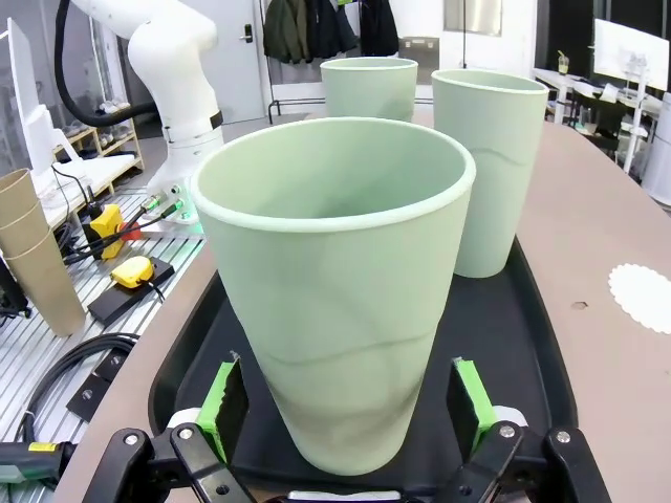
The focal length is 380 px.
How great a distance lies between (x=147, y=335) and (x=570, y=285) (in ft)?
1.185

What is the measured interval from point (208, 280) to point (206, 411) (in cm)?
23.4

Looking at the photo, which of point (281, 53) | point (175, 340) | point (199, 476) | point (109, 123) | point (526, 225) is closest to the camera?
point (199, 476)

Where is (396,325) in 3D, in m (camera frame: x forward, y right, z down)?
(0.103, 0.017, 0.017)

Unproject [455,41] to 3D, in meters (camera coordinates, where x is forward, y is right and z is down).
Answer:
(3.287, 1.210, -2.274)

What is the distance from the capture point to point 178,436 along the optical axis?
9.4 centimetres

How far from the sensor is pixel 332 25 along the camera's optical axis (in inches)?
123.92

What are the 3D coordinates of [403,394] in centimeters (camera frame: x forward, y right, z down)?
(13.9, 2.5, 5.0)

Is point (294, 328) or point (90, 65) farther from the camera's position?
point (90, 65)

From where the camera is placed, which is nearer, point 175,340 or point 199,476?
point 199,476

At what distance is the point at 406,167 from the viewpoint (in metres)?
0.140

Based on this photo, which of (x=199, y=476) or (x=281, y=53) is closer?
(x=199, y=476)

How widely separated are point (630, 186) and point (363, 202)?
0.543 meters

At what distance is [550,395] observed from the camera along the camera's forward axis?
0.204 meters

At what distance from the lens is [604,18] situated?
2.730 m

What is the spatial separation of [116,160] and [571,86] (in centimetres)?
278.8

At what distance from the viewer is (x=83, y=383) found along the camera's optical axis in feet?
1.281

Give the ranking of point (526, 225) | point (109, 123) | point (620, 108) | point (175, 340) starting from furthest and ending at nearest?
point (620, 108) > point (109, 123) > point (526, 225) > point (175, 340)

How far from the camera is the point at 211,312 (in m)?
0.287

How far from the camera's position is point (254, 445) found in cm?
20.0

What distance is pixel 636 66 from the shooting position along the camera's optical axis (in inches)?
71.34

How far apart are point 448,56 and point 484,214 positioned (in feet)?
12.837

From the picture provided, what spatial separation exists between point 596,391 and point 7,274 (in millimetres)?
642
